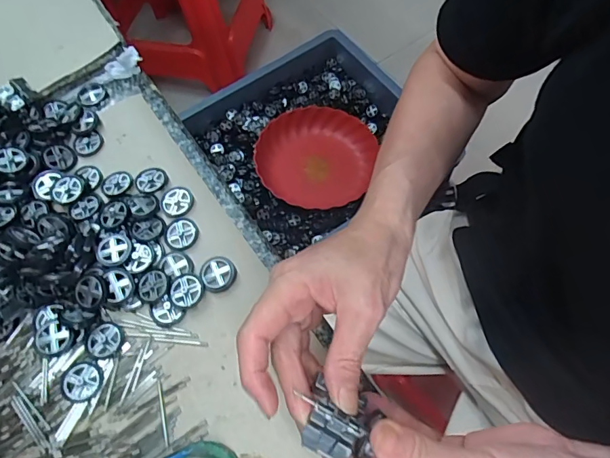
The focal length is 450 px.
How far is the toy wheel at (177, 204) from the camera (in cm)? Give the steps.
Edges: (161, 201), (194, 201)
Actual size ≈ 2.7 cm
Apparent size = 194 - 161 = 33 px
Depth = focal length · actual size / apparent size = 450 · 2.7 / 33 = 36.8 cm
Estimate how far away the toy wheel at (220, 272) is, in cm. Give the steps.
Edges: (200, 274), (237, 274)
Actual size ≈ 2.8 cm
Apparent size = 237 - 200 = 37 px
Depth = focal length · actual size / apparent size = 450 · 2.8 / 37 = 34.1 cm
